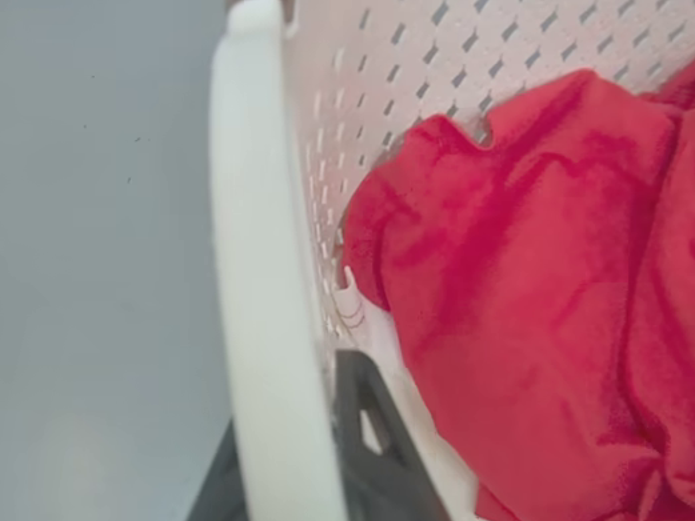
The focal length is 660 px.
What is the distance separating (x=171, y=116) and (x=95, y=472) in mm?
134

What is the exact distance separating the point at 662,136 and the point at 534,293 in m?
0.066

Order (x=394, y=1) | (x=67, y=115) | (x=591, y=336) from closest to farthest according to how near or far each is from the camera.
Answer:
1. (x=394, y=1)
2. (x=591, y=336)
3. (x=67, y=115)

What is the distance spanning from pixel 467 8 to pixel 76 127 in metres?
0.152

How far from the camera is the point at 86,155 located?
0.806 ft

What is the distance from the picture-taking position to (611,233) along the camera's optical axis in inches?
8.63

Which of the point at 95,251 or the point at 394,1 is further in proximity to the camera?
the point at 95,251

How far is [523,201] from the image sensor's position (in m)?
0.225

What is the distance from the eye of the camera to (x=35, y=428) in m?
0.222

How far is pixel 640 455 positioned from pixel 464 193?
98 mm

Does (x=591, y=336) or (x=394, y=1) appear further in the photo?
(x=591, y=336)

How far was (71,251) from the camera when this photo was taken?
0.778ft

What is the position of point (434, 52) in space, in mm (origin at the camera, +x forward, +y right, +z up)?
(192, 25, 60)

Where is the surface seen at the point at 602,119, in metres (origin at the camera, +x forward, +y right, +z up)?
(0.221, 0.084, 0.047)

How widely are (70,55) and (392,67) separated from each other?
0.466ft

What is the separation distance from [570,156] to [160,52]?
159mm

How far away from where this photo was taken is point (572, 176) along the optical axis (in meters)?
0.224

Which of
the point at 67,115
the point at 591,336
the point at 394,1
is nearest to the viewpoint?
the point at 394,1

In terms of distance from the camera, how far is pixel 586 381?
0.669ft

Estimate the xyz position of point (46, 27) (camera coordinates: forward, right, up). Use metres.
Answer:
(0.256, -0.120, 0.093)

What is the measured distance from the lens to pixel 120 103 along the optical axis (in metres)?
0.251

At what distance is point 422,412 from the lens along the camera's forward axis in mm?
219
